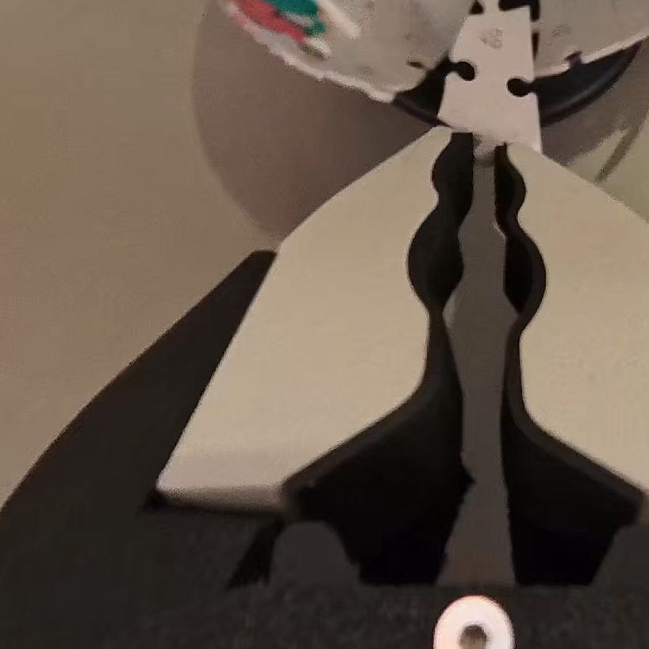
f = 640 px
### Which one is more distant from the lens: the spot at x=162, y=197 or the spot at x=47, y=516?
the spot at x=162, y=197

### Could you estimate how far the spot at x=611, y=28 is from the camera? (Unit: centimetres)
9.6 centimetres

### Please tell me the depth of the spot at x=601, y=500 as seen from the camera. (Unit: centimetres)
6.5 centimetres

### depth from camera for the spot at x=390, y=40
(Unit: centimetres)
9.6 centimetres

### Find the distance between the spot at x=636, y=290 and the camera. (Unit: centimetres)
8.1 centimetres

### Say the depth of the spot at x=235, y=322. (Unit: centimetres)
8.9 centimetres

